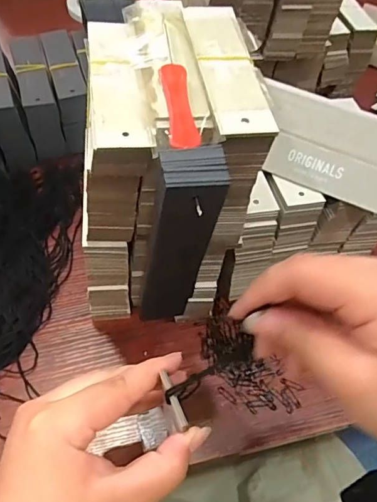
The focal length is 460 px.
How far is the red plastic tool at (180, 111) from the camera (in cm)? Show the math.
Edges: (173, 63), (186, 149)
Actual size across the view ≈ 4.7 cm
Size in the image = √((186 − 173)² + (149 − 63)²) = 87 px
Distance from the camera = focal length × actual size ÷ size in the image = 460 × 4.7 ÷ 87 = 24.9 cm
